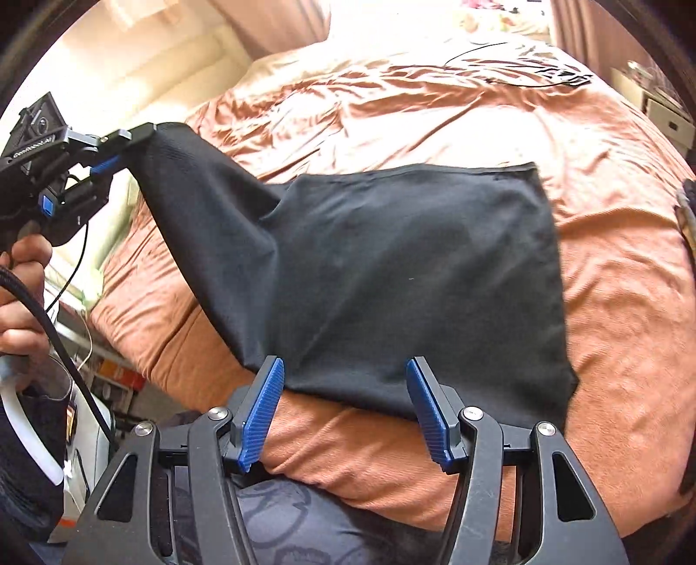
the surface at (452, 394) depth from viewpoint ... 8.9 cm.
direct distance the surface at (532, 340)–the surface at (452, 394) ... 12.7 cm.
dist the surface at (294, 384) to the surface at (243, 405) ... 14.4 cm.
estimated depth of the surface at (243, 405) ... 8.4 cm.
the surface at (307, 74) farther than the surface at (570, 215) by ... 56.5 cm.
the surface at (380, 72) camera depth ... 59.4 cm.
the surface at (294, 384) camera depth ... 22.4 cm.
